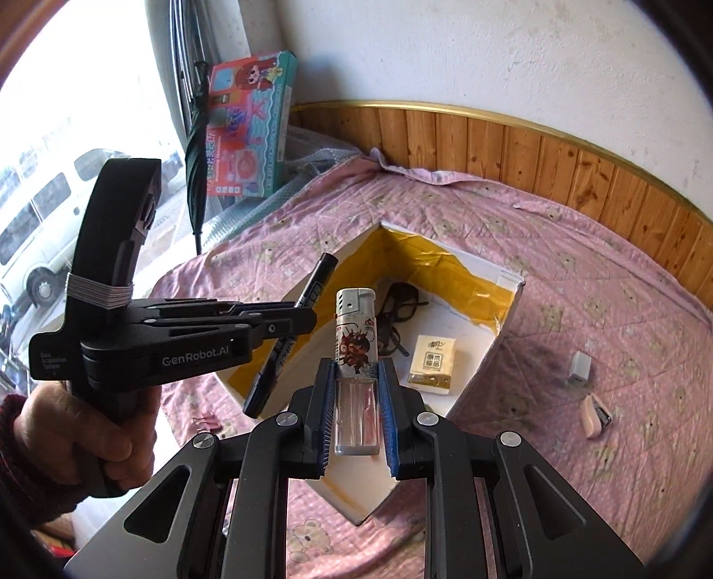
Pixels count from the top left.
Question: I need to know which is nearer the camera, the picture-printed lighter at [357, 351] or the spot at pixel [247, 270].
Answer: picture-printed lighter at [357, 351]

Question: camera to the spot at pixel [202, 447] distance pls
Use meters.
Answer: 0.06

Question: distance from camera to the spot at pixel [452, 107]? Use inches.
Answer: 21

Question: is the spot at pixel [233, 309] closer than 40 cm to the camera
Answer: Yes

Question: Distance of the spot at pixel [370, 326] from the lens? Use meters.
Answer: 0.13

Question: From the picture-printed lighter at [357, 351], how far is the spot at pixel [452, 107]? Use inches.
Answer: 26

